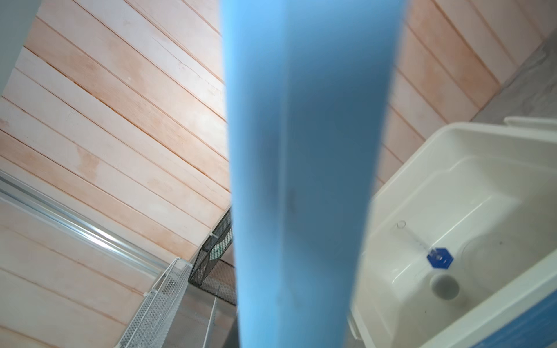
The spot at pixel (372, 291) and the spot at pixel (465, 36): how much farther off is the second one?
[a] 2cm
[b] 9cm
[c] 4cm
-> [b]
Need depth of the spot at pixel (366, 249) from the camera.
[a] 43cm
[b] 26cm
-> [a]
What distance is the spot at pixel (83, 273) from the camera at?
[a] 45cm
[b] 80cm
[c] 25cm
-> [a]
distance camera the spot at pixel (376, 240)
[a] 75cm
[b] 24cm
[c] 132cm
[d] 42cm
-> [d]
